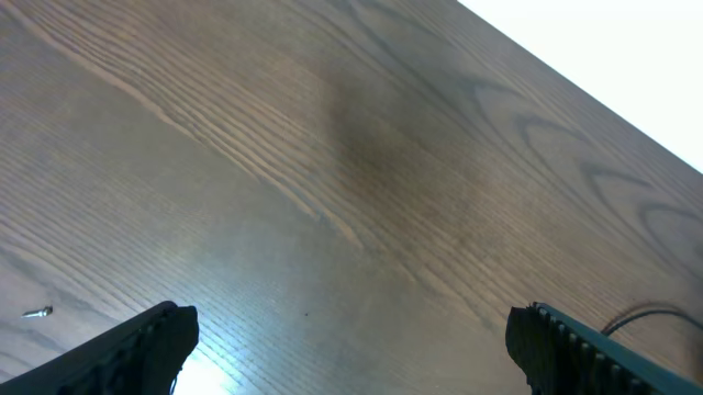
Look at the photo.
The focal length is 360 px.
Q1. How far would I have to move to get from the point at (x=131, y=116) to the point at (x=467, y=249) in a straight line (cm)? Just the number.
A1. 40.4

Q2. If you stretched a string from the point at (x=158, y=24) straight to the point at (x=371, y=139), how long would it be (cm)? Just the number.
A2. 27.7

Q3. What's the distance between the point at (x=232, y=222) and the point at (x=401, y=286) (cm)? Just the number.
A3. 19.8

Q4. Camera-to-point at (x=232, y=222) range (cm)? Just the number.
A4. 38.0

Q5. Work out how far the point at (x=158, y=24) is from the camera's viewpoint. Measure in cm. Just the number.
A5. 40.4

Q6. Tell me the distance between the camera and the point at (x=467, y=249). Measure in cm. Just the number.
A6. 42.1

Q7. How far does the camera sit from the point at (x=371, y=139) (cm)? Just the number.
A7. 42.4

